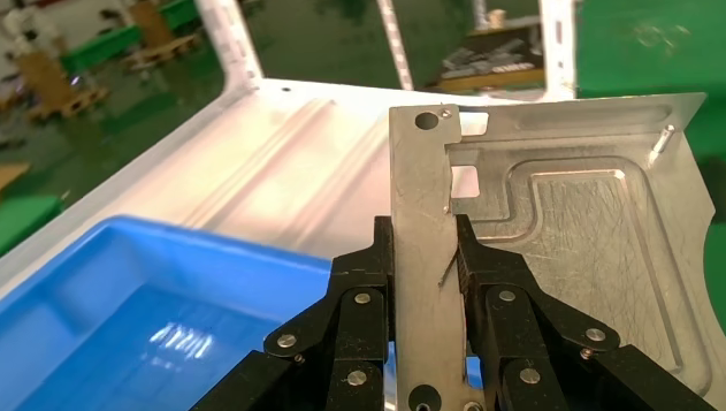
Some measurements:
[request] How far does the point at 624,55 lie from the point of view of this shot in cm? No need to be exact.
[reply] 136
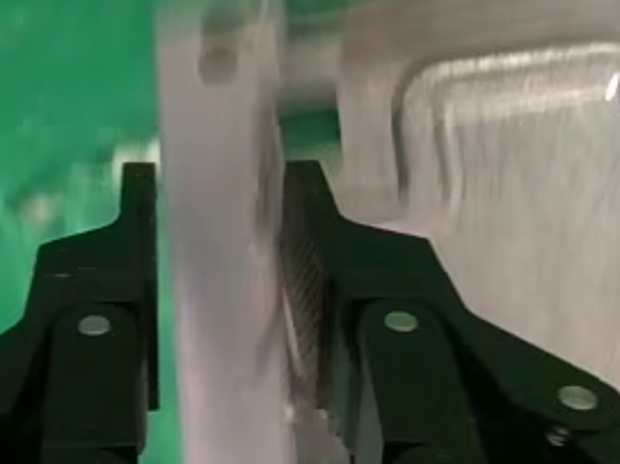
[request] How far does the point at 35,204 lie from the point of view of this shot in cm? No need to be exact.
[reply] 21
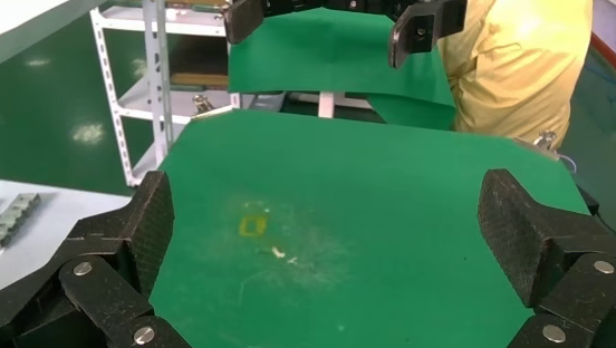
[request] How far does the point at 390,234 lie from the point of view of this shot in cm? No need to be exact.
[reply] 60
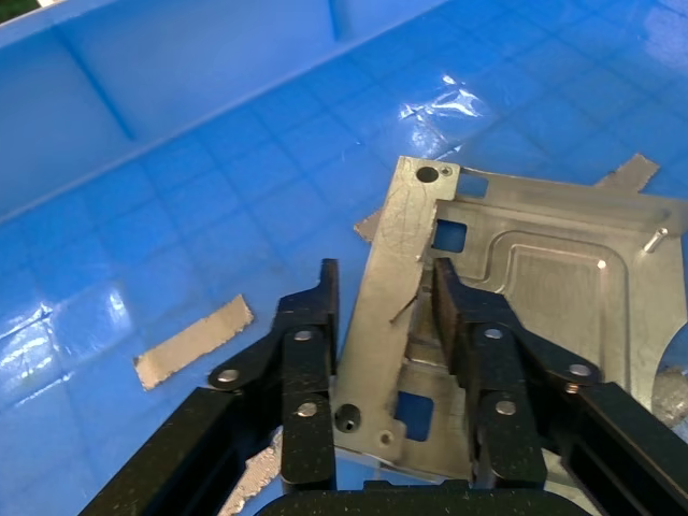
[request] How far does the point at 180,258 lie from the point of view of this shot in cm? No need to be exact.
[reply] 24
